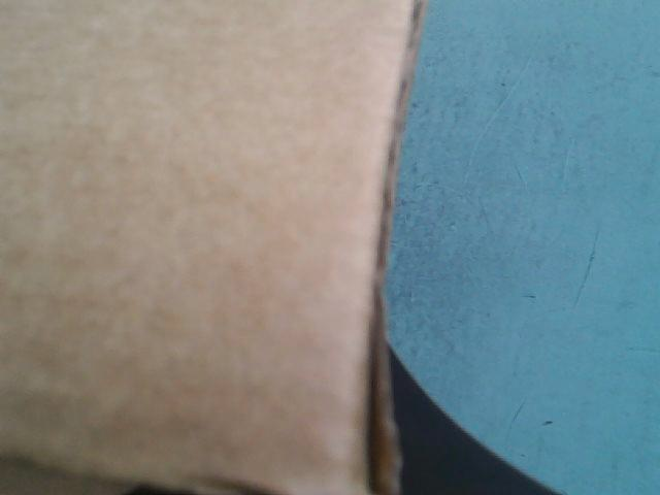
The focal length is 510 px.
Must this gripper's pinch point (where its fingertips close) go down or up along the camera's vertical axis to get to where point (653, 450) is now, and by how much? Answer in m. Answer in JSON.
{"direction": "down", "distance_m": 0.064}

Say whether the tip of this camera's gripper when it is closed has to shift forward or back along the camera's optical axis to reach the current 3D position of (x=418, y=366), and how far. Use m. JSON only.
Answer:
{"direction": "forward", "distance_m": 0.105}

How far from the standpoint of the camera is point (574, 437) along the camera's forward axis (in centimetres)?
21.8

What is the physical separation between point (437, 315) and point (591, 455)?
84mm

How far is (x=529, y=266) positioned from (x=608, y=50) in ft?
0.46

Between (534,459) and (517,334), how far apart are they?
5.1cm

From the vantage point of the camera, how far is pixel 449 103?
0.28m

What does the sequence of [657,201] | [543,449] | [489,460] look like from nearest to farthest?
[489,460] < [543,449] < [657,201]

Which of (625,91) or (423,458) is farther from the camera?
(625,91)

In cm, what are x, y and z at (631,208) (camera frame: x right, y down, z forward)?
(15.0, -0.7, 25.5)

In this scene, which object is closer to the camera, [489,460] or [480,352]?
[489,460]

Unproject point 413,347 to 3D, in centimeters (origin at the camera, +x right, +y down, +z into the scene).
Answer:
(3.8, 5.6, 23.0)

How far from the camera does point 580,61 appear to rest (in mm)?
285

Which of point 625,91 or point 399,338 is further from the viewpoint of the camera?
point 625,91

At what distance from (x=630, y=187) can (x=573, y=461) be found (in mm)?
135

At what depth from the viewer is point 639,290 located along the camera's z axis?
241mm

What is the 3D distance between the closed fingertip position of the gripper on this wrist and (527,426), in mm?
139

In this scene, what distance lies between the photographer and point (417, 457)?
6.9 cm

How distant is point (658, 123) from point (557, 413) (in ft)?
0.53

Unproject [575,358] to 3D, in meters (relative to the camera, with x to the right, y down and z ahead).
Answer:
(0.110, 0.060, 0.229)

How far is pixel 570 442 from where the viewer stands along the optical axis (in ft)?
0.71

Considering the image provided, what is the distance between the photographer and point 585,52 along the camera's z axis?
287 mm

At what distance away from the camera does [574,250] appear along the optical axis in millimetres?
247

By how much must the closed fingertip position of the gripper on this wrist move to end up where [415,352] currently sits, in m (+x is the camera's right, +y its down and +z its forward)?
(0.037, 0.026, 0.107)

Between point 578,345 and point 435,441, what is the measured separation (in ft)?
0.61

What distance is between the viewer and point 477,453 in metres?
0.07

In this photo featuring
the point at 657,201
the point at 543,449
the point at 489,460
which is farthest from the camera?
the point at 657,201
